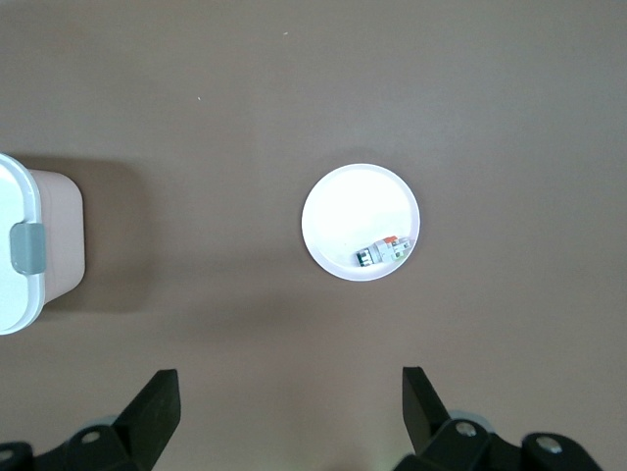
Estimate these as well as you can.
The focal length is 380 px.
How far back from the lens is the surface at [73, 110] (cm)?
approximately 60.6 cm
How far back from the lens is the surface at [223, 365] (cm)?
approximately 65.3 cm
How far back from the lens is the surface at [521, 154] (cm)?
approximately 59.3 cm
How far back from the lens is the surface at [80, 148] (cm)?
approximately 61.3 cm
How far back from the lens is the surface at [339, 400] (cm)?
approximately 65.4 cm
